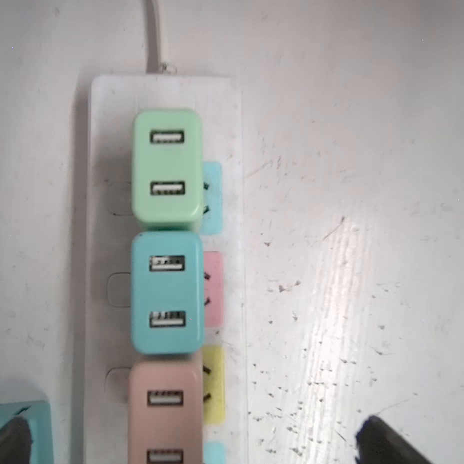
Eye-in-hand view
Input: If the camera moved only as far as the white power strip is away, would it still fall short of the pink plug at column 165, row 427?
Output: No
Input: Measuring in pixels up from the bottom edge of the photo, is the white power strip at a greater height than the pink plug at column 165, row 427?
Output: Yes
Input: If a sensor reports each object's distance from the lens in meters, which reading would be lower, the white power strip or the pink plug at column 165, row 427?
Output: The pink plug
